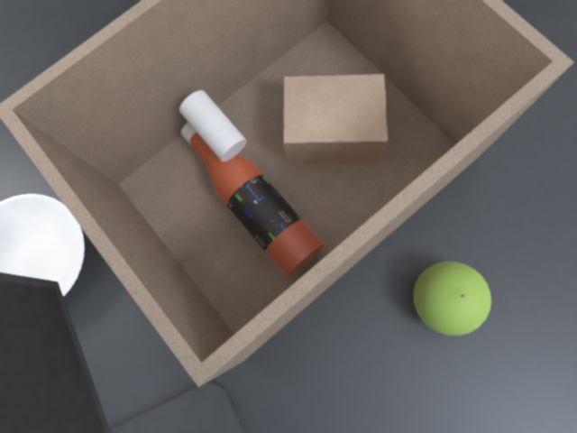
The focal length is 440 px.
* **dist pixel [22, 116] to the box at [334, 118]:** 32.4 cm
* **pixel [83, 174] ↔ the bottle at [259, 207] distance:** 19.0 cm
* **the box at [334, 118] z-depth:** 52.9 cm
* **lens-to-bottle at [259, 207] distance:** 51.7 cm
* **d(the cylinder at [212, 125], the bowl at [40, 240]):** 28.7 cm
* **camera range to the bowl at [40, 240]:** 58.4 cm
